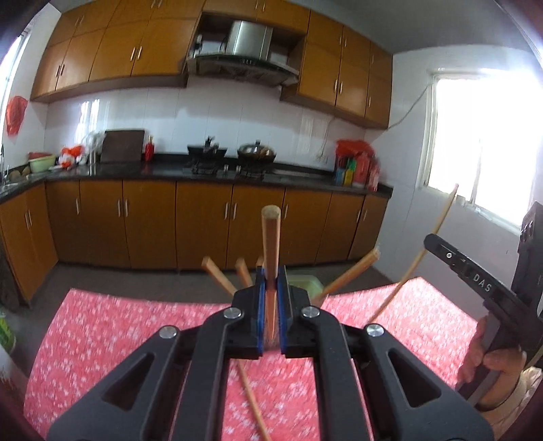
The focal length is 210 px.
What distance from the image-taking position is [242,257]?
1.604m

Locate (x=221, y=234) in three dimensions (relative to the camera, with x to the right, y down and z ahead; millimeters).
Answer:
(-357, 93, 1473)

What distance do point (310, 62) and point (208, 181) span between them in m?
1.310

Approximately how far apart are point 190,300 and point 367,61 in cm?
264.9

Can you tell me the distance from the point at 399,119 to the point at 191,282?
2.472m

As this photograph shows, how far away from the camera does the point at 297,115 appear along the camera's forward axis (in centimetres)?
189.7

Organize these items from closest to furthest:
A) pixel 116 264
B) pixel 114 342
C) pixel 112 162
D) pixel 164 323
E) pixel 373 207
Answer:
1. pixel 114 342
2. pixel 164 323
3. pixel 116 264
4. pixel 112 162
5. pixel 373 207

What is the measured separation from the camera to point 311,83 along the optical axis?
1448mm

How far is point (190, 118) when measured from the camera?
1593mm

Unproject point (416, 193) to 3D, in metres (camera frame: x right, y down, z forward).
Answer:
(1.364, -0.266, 1.597)

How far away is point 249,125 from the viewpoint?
1789 mm

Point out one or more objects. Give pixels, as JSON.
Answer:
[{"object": "wooden chopstick", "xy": [270, 244]}, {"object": "red patterned tablecloth", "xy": [102, 326]}, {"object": "pale green holder", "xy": [305, 283]}, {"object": "bright window", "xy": [485, 136]}]

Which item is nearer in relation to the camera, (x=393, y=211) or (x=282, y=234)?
(x=282, y=234)

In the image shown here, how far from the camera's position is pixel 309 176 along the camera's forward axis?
6.459 feet

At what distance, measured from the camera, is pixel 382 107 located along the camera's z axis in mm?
1740

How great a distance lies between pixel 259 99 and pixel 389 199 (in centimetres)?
163.6

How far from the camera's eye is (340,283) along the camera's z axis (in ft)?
1.025

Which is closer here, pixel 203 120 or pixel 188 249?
pixel 188 249
